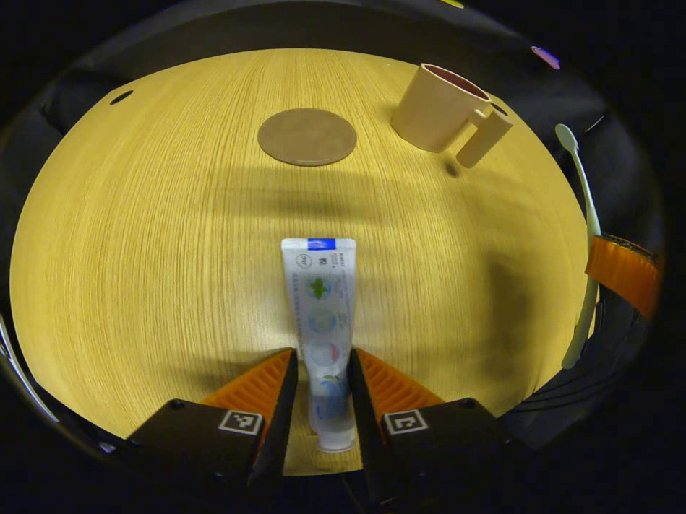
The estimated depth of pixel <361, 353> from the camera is 136 mm.
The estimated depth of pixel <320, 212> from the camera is 169 mm.
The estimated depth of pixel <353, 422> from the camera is 119 mm.
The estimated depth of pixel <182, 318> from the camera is 128 mm.
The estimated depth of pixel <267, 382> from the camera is 96 mm.
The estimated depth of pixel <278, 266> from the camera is 152 mm.
